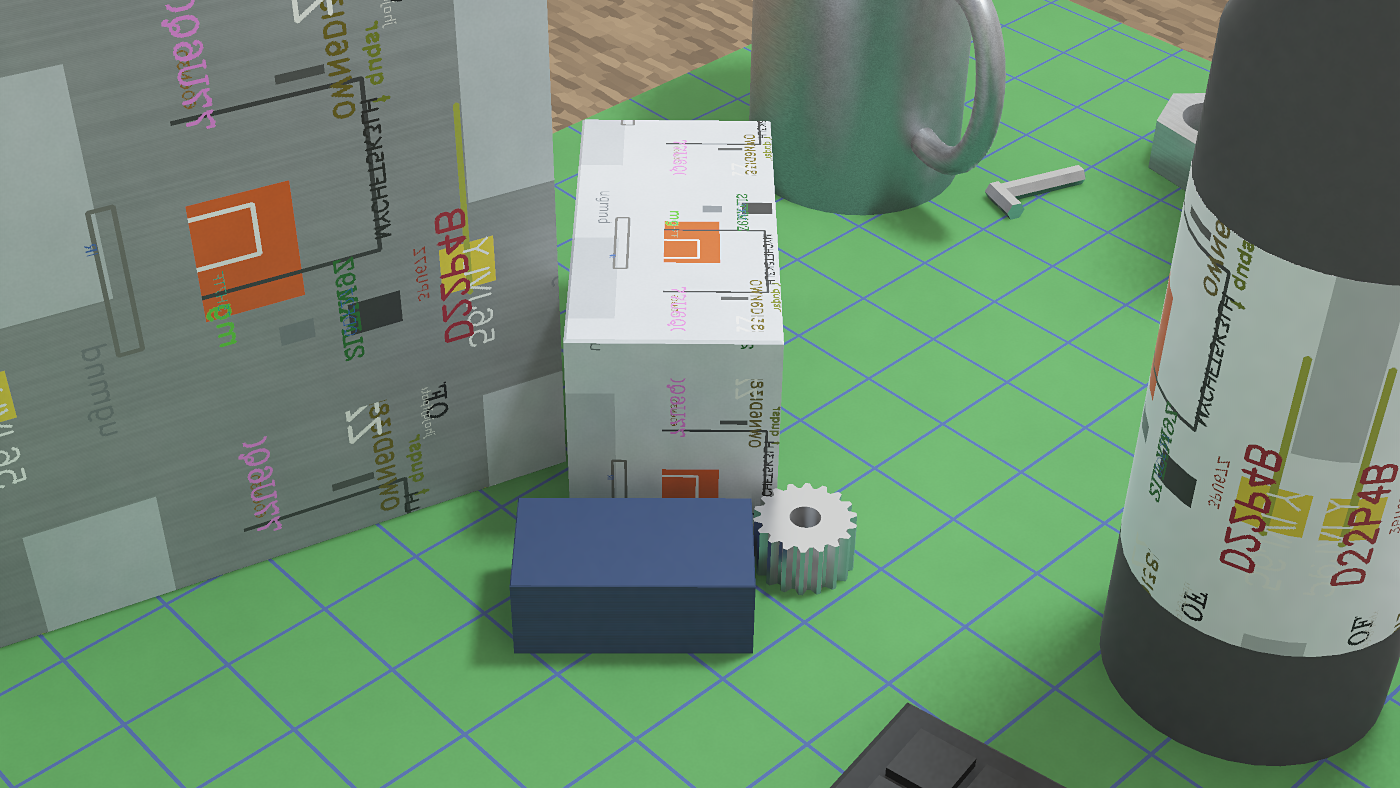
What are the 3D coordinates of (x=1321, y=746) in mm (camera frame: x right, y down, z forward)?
(159, 90, 496)

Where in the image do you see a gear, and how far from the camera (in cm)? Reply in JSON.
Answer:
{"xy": [804, 538], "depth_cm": 53.9}

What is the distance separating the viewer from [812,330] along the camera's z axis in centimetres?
64.3

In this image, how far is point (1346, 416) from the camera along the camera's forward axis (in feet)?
1.400

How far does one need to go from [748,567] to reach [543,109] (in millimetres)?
133

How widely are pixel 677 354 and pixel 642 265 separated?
38 mm

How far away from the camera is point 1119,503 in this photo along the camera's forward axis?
577mm

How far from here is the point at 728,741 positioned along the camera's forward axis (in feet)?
1.647

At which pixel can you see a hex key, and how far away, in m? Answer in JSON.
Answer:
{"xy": [1031, 187], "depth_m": 0.705}

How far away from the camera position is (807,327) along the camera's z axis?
644 mm

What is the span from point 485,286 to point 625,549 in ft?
0.271

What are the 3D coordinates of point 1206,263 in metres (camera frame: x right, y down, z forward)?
(0.113, -0.029, 0.432)

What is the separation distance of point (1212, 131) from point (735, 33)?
2072 millimetres

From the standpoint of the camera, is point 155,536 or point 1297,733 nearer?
point 1297,733

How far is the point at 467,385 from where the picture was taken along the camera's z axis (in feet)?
1.811

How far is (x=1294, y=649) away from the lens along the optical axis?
47.1 centimetres

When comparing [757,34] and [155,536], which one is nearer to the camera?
[155,536]

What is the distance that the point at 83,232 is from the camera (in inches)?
18.36
